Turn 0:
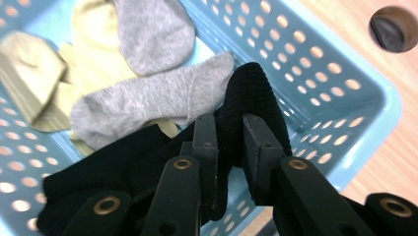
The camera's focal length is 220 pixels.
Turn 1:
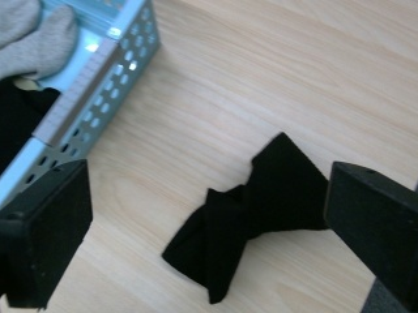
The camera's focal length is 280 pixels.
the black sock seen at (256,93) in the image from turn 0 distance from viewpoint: 0.13 m
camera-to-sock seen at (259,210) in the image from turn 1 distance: 0.21 m
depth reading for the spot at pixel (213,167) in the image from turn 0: 0.08 m
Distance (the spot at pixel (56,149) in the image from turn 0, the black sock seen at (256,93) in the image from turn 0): 0.19 m
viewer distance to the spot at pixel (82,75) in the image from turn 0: 0.20 m
